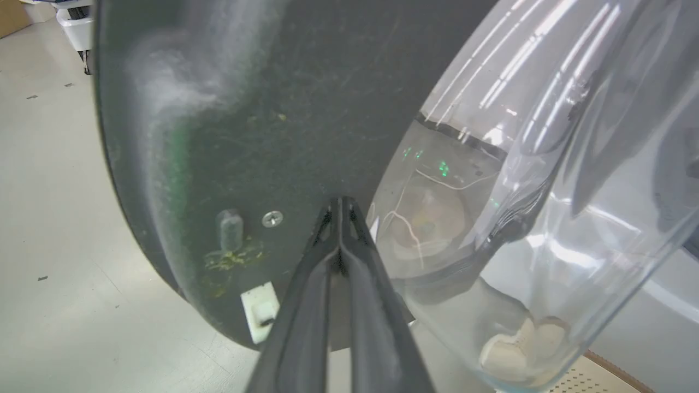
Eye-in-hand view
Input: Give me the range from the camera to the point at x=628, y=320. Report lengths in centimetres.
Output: 40.7
